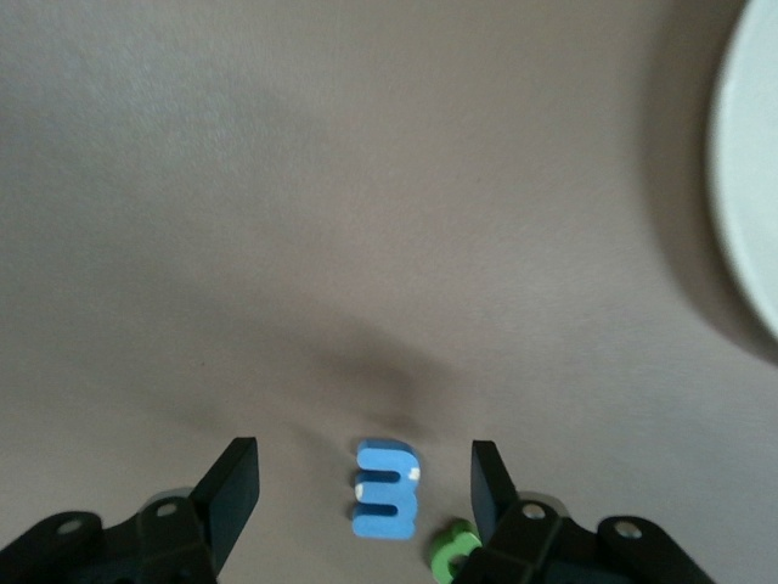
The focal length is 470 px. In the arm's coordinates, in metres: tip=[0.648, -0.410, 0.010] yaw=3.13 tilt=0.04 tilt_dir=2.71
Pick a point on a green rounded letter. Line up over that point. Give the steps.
Green rounded letter: pixel (454, 550)
Where the gripper would land: (364, 462)
Error right in the image ~ 0.033 m
Error up in the image ~ -0.038 m
Image right, in the arm's axes = (cos(yaw), sin(yaw)) = (cos(3.13), sin(3.13)) = (-1.000, 0.012)
Image up, in the arm's axes = (-sin(yaw), cos(yaw)) = (-0.012, -1.000)
Move = error right * image right + error up * image up = 0.033 * (-1.000, 0.012) + (-0.038) * (-0.012, -1.000) = (-0.033, 0.038) m
Target = tip + move = (0.648, -0.410) + (-0.033, 0.038) = (0.615, -0.372) m
Distance to move = sqrt((-0.033)**2 + 0.038**2) = 0.050 m
Lined up already (within 0.02 m)? 0.050 >= 0.02, so no
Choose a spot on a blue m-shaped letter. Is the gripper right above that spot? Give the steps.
Blue m-shaped letter: pixel (389, 489)
Where the gripper would land: (364, 462)
Error right in the image ~ 0.009 m
Error up in the image ~ -0.011 m
Image right, in the arm's axes = (cos(yaw), sin(yaw)) = (cos(3.13), sin(3.13)) = (-1.000, 0.012)
Image up, in the arm's axes = (-sin(yaw), cos(yaw)) = (-0.012, -1.000)
Move = error right * image right + error up * image up = 0.009 * (-1.000, 0.012) + (-0.011) * (-0.012, -1.000) = (-0.009, 0.011) m
Target = tip + move = (0.648, -0.410) + (-0.009, 0.011) = (0.639, -0.399) m
Distance to move = sqrt((-0.009)**2 + 0.011**2) = 0.014 m
Lined up (within 0.02 m)? 0.014 < 0.02, so yes
